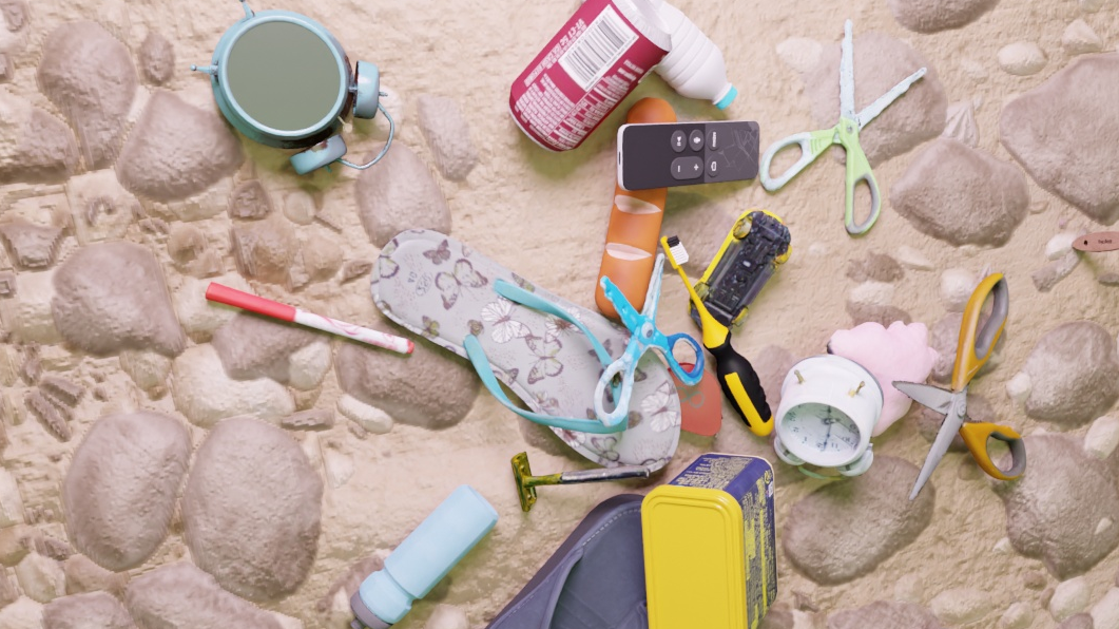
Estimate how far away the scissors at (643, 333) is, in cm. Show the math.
Edges: (606, 275), (606, 428)
Physical size parallel to the image plane ≈ 11.2 cm
Size in pixels = 428 - 275 = 153 px
Focal length ≈ 970 px
Distance = focal length × physical size / size in pixels = 970 × 11.2 / 153 = 71.0 cm
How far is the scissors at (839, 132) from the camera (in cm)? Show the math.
Edges: (852, 28), (759, 178)
Physical size parallel to the image plane ≈ 14.3 cm
Size in pixels = √((852 - 759)² + (178 - 28)²) = 176 px
Distance = focal length × physical size / size in pixels = 970 × 14.3 / 176 = 78.8 cm
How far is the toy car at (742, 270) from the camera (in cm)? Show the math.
Edges: (779, 217), (709, 312)
Physical size parallel to the image plane ≈ 9.2 cm
Size in pixels = √((779 - 709)² + (312 - 217)²) = 118 px
Distance = focal length × physical size / size in pixels = 970 × 9.2 / 118 = 75.6 cm
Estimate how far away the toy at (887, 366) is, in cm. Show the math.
Edges: (836, 330), (888, 428)
Physical size parallel to the image plane ≈ 9.3 cm
Size in pixels = √((888 - 836)² + (428 - 330)²) = 111 px
Distance = focal length × physical size / size in pixels = 970 × 9.3 / 111 = 81.3 cm
